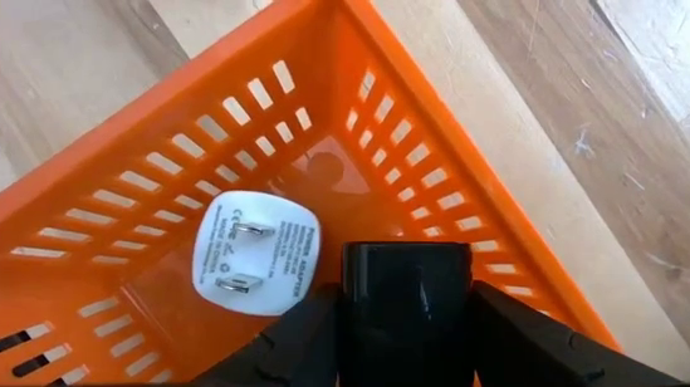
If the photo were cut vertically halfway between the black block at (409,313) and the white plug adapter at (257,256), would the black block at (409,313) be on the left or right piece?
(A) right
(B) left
(A)
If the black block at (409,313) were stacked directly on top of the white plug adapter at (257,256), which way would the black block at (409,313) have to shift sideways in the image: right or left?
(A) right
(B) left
(B)
